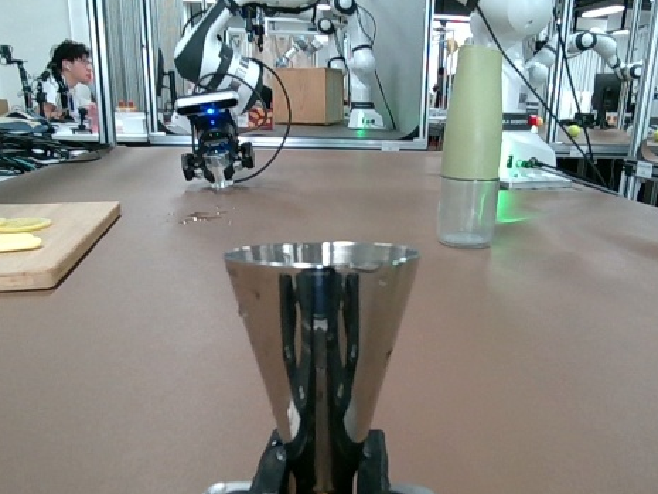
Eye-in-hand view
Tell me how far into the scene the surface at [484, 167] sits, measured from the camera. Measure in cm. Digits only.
63.5
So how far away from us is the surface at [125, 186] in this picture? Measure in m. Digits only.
1.062
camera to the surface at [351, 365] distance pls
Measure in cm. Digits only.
11.2
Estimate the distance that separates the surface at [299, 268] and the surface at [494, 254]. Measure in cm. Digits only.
56.5
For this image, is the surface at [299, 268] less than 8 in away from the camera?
yes
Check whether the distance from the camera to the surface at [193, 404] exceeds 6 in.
yes
